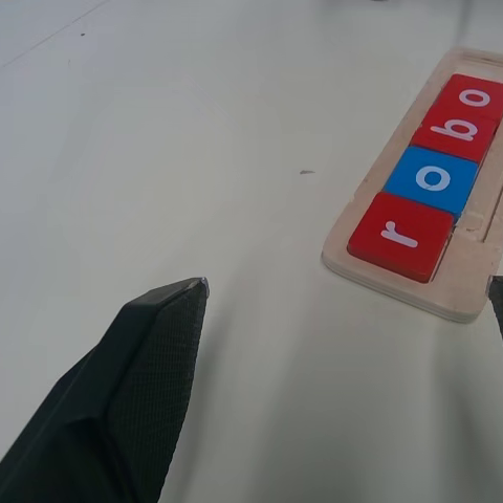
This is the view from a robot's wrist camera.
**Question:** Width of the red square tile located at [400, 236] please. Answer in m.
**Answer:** 0.031 m

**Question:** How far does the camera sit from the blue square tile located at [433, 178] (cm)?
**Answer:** 17.0 cm

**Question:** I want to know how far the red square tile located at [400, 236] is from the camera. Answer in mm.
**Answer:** 151 mm

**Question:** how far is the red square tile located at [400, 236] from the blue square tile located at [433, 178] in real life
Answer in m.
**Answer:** 0.035 m

